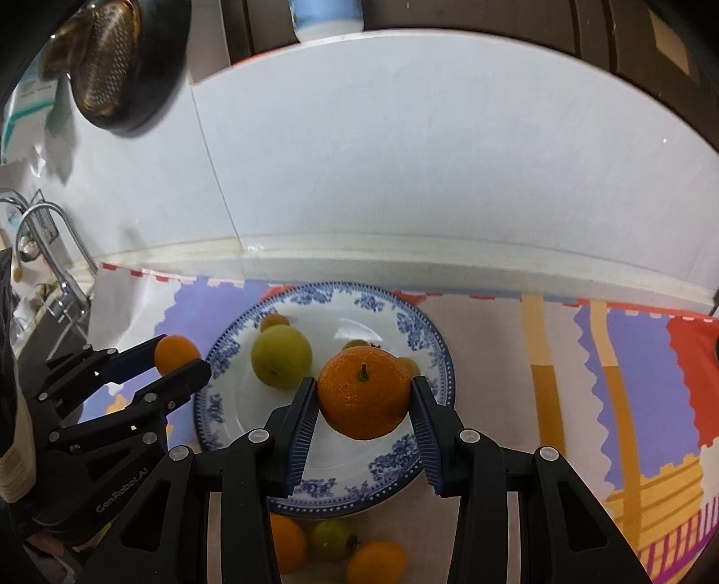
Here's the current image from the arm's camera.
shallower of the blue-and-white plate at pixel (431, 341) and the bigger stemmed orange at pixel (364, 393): bigger stemmed orange
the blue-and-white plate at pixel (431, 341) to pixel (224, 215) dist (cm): 25.4
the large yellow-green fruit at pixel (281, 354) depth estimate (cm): 19.4
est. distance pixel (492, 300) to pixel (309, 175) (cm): 20.8
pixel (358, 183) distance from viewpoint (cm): 22.2
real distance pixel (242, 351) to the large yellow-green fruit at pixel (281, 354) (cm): 7.2
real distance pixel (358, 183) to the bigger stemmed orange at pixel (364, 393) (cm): 18.8
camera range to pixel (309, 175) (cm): 22.3
